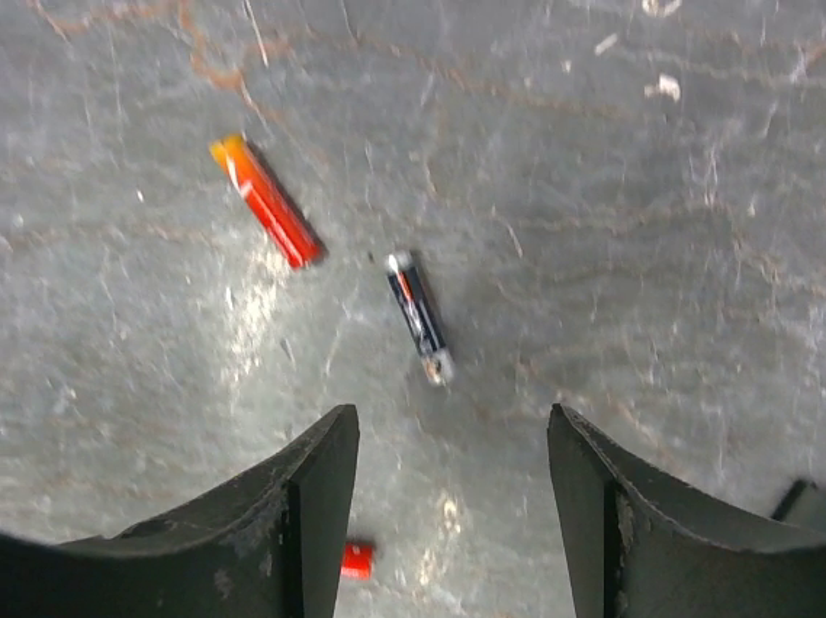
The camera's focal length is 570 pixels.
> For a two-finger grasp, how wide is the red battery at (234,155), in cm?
1.0 cm.
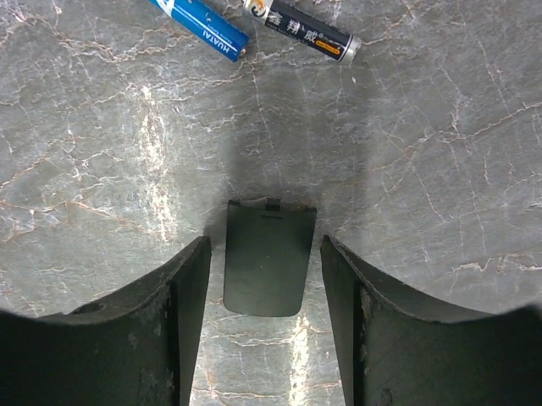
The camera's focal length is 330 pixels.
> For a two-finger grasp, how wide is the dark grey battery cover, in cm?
3.7 cm.
